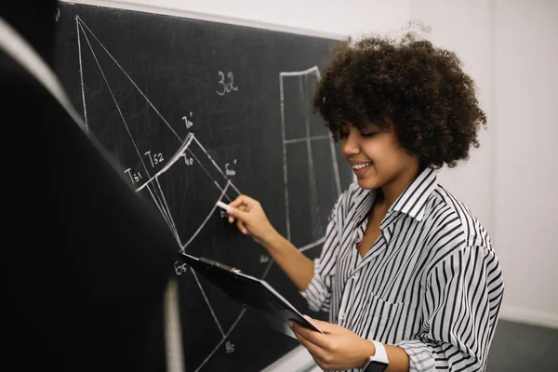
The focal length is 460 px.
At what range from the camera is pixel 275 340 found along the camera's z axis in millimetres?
1491

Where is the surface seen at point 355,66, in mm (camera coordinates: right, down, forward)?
(185, -289, 1112)

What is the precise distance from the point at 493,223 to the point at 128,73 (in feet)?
7.57

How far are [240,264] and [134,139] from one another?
19.9 inches

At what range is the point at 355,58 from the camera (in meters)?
1.12

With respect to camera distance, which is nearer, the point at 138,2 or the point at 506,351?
the point at 138,2

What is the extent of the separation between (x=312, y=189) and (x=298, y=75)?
0.40m

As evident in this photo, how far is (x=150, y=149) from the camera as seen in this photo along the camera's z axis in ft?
3.47

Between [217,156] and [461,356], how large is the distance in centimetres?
75

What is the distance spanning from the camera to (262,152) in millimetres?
1411

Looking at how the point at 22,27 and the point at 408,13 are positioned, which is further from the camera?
the point at 408,13

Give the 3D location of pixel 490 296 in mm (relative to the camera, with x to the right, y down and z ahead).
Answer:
(473, 246, 1029)

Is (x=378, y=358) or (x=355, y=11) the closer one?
(x=378, y=358)

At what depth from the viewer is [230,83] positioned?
4.19 ft

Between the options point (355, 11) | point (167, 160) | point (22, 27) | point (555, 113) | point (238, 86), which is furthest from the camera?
point (555, 113)

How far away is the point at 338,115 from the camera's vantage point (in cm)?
111

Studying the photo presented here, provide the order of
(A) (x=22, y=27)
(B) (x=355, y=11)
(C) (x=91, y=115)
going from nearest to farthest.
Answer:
(A) (x=22, y=27) → (C) (x=91, y=115) → (B) (x=355, y=11)

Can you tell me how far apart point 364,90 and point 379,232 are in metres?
0.36

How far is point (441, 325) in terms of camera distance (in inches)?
37.0

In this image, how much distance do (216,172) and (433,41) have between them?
198cm

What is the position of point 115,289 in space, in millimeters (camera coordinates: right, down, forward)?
(-320, 203, 902)

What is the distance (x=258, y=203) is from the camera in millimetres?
1318

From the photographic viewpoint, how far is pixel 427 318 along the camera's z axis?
0.98 m
